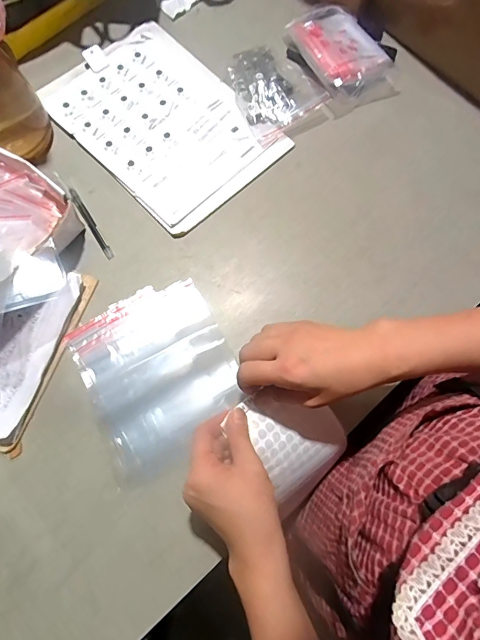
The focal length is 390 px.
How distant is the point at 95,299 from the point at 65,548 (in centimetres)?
27.6

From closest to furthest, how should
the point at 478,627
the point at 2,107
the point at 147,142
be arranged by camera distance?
the point at 478,627 < the point at 2,107 < the point at 147,142

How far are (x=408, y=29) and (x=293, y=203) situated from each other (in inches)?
17.67

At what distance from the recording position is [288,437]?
40.4 cm

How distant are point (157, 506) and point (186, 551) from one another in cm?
5.4

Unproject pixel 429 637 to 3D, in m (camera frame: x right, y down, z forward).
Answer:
(0.107, 0.179, 0.219)

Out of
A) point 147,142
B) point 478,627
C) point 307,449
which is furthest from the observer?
point 147,142

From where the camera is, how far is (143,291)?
0.491 meters

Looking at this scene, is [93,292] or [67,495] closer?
[67,495]

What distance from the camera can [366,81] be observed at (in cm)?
58.0

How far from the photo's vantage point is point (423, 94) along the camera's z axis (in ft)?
1.992

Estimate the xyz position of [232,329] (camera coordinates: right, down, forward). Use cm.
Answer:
(-0.9, 1.1, 48.0)

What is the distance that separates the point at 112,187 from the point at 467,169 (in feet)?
1.657

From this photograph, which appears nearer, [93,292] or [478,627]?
[478,627]

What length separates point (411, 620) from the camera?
0.747ft

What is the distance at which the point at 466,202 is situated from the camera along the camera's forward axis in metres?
0.555

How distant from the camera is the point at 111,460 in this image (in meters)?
0.430

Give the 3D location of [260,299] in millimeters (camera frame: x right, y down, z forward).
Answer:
(26, -27, 502)

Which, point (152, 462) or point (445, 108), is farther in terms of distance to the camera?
point (445, 108)

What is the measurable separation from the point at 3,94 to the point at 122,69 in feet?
0.652

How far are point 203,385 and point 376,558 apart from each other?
239mm

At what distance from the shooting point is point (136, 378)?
0.452m

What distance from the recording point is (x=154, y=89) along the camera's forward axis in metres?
0.589
